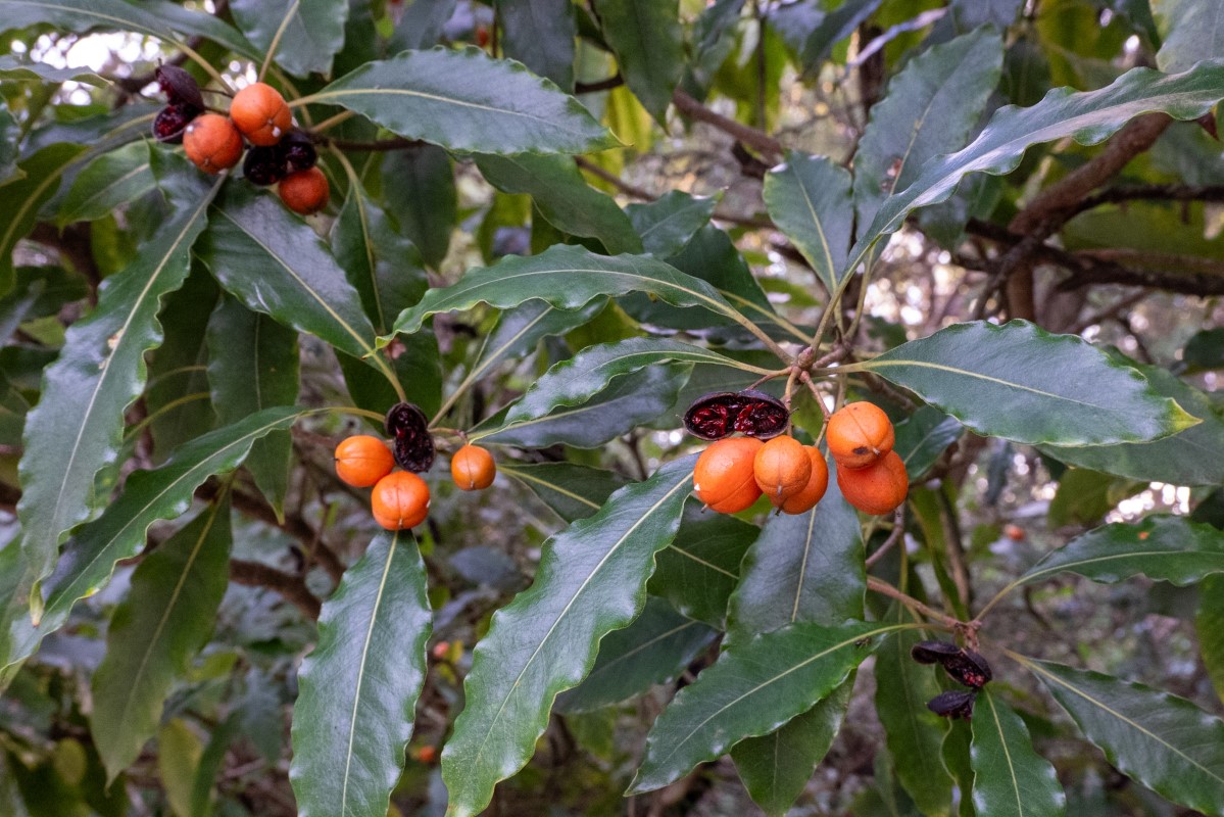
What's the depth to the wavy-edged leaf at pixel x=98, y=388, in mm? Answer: 229
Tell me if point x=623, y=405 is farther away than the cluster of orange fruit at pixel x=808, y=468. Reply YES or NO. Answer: YES.
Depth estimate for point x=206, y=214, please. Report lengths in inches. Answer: 10.2
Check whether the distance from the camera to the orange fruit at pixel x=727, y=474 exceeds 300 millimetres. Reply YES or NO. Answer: NO.
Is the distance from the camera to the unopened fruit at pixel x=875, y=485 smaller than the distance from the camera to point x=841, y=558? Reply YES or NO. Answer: YES.
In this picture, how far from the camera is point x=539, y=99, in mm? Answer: 243
